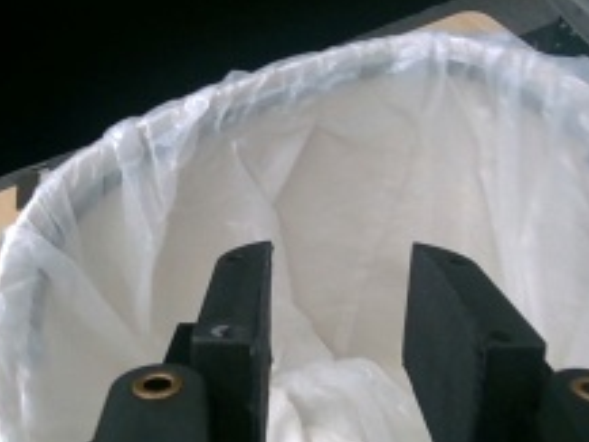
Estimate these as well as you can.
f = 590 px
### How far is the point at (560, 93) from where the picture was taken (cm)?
20.2 cm

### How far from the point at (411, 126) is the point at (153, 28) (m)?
1.141 m

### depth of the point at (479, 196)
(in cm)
25.7 cm

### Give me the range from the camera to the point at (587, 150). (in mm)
194 mm

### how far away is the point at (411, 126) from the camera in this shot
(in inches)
9.7 in

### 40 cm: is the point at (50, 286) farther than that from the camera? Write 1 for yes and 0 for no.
0

